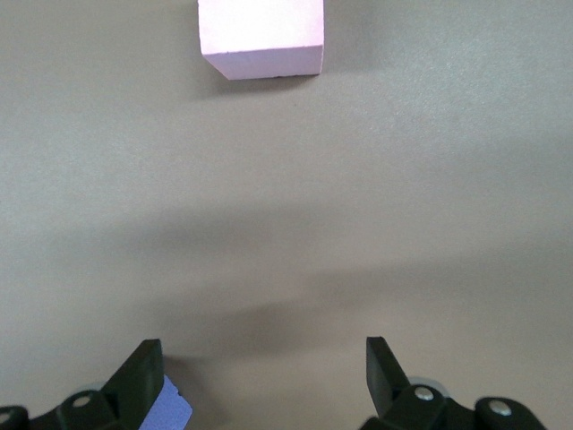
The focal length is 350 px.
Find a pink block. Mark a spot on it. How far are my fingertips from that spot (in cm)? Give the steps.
Where the fingertips would meet: pixel (265, 342), depth ≈ 16.4 cm
Pink block: pixel (252, 38), depth ≈ 16.3 cm
Forward = object depth - fingertip depth = 16.3 - 16.4 = -0.1 cm
Right of the fingertips ≈ -0.7 cm
Down from the fingertips ≈ -14.4 cm
Distance = √(forward² + right² + down²) = √((-0.1)² + (-0.7)² + (-14.4)²) = 14.4 cm
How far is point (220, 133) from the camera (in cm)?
23.4
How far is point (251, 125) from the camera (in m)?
0.23
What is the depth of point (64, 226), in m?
0.26
